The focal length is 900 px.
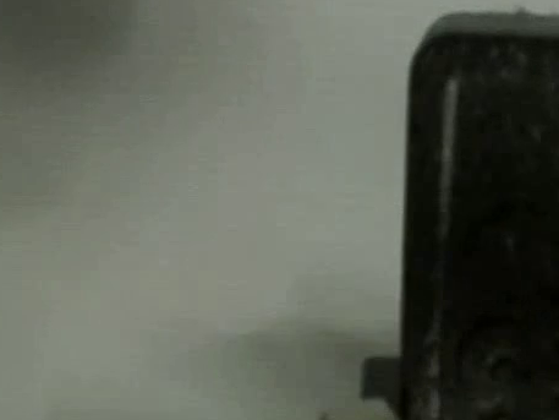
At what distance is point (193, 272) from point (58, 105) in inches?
2.48

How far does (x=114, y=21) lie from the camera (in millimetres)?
258

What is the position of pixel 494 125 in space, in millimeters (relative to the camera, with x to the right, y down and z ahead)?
(28, -11, 114)

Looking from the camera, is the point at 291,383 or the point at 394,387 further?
the point at 291,383

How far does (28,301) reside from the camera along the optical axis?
0.310m

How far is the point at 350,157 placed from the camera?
0.250 meters

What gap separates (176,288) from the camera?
28.7 centimetres

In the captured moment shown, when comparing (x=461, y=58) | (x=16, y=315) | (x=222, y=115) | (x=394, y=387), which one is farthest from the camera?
(x=16, y=315)

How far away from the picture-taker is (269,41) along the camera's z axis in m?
0.245

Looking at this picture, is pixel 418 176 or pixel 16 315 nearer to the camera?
pixel 418 176

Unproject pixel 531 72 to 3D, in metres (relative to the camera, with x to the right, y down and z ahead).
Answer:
(0.032, -0.017, 0.112)

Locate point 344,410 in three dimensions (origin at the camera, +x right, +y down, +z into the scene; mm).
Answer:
(10, 30, 131)

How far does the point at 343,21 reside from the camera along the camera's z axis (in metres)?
0.236

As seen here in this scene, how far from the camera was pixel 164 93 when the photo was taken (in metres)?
0.262

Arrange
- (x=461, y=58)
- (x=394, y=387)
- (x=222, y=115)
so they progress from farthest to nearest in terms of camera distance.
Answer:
(x=222, y=115) → (x=394, y=387) → (x=461, y=58)

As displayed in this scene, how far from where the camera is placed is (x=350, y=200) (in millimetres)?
255

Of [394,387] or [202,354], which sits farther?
[202,354]

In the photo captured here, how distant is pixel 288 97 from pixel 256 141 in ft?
0.055

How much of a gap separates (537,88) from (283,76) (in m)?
0.141

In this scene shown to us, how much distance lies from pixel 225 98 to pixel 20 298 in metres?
0.109

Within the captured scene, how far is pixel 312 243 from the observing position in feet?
0.868

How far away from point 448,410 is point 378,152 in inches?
4.92

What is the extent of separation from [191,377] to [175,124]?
0.287ft
